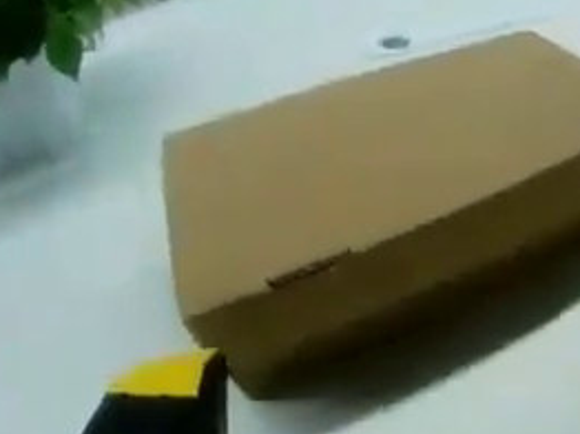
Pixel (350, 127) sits 272 millimeters from the camera.
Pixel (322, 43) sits 606 millimeters from the camera.
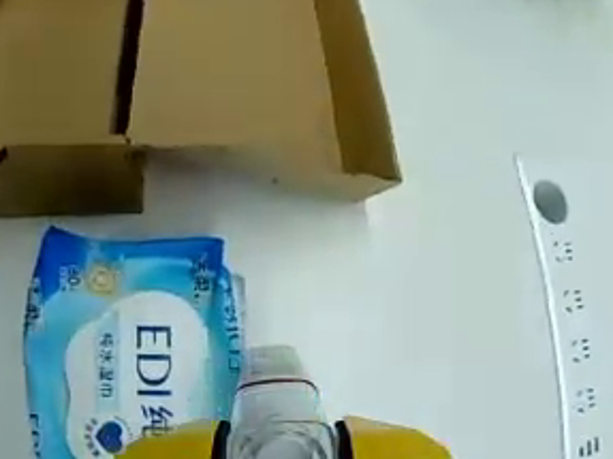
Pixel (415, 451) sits 87 millimeters from the camera.
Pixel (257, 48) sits 282 millimeters from the camera.
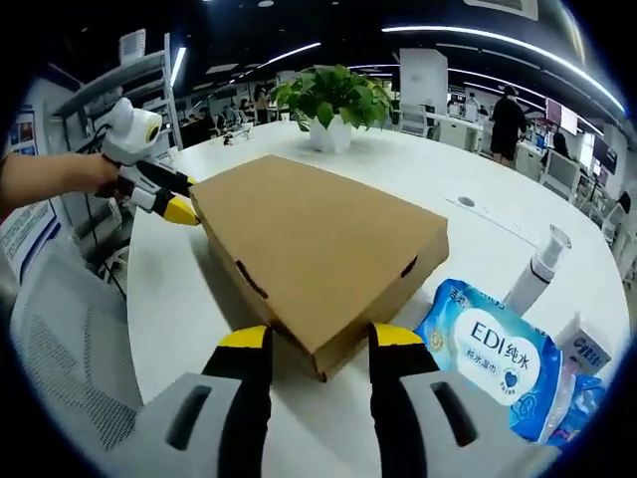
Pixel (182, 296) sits 219 millimeters from the camera.
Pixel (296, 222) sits 161 millimeters from the camera.
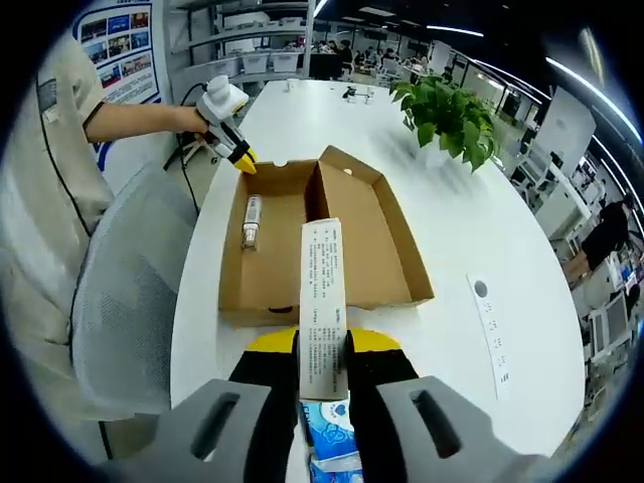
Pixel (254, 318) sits 253 millimeters from the camera.
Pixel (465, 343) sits 286 millimeters from the camera.
